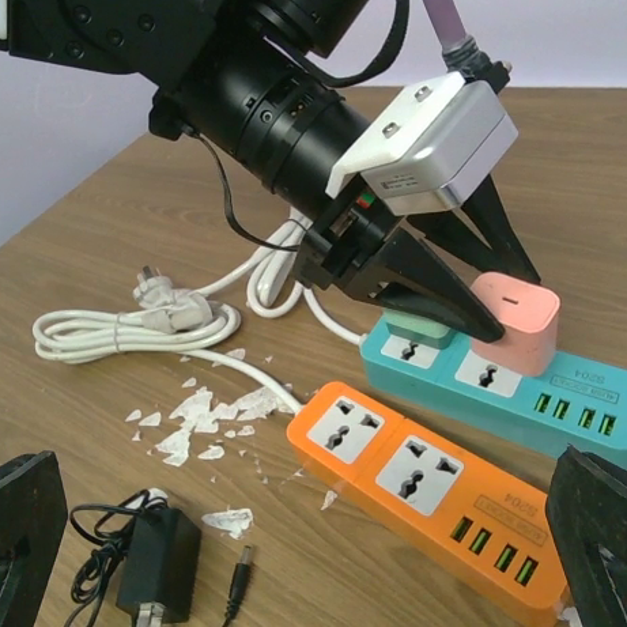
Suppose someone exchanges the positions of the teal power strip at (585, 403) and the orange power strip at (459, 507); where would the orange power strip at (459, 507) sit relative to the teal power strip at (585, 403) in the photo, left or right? right
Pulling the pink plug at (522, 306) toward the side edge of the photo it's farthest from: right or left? left
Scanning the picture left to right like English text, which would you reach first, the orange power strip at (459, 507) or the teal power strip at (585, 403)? the orange power strip
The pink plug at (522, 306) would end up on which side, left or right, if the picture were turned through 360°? right
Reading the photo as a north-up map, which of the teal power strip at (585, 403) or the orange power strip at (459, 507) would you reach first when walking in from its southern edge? the orange power strip
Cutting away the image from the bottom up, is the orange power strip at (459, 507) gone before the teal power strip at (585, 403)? yes
